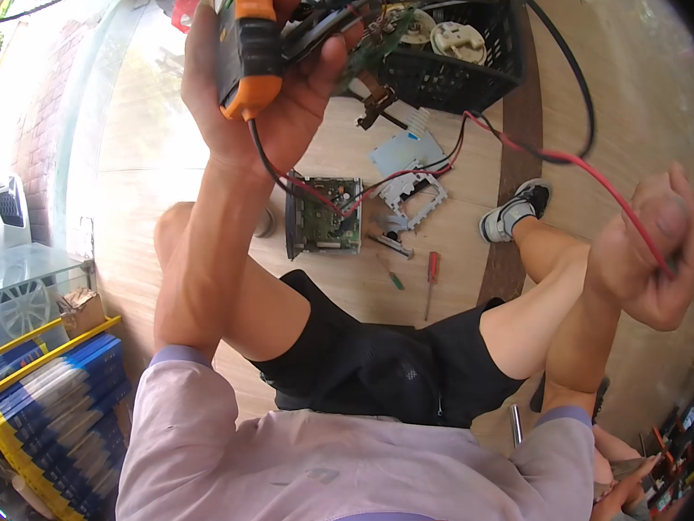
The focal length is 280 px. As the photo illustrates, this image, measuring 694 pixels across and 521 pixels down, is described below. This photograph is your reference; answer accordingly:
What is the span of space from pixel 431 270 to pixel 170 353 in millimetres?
637

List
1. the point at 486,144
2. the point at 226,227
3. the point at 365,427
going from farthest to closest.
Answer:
the point at 486,144
the point at 365,427
the point at 226,227

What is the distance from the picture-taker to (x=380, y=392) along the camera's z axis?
1.268 feet

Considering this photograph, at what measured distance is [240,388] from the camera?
83.7 centimetres

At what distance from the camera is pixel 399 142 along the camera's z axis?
26.01 inches

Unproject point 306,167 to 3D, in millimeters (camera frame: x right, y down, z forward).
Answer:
(-107, -251, 720)

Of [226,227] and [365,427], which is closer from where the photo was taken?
[226,227]

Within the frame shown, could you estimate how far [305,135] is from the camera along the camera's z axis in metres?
0.19

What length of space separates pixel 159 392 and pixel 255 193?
0.20 meters

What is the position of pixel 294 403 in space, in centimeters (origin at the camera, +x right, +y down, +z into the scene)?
(-8.5, 24.3, 42.4)

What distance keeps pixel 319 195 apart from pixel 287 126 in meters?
0.51

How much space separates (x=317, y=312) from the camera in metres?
0.52

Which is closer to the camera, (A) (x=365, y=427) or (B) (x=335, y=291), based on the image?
(A) (x=365, y=427)

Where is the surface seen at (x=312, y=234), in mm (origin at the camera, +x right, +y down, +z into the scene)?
(-87, -66, 705)

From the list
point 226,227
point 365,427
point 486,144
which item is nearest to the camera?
point 226,227

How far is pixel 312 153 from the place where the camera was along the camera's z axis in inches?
28.08

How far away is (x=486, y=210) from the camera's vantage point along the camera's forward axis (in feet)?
2.25

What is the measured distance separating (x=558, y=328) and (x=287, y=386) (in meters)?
0.41

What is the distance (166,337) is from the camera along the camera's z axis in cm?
23.8

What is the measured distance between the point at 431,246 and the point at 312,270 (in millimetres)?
328

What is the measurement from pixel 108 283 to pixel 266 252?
0.79 meters

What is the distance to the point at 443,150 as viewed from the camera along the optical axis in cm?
66.0
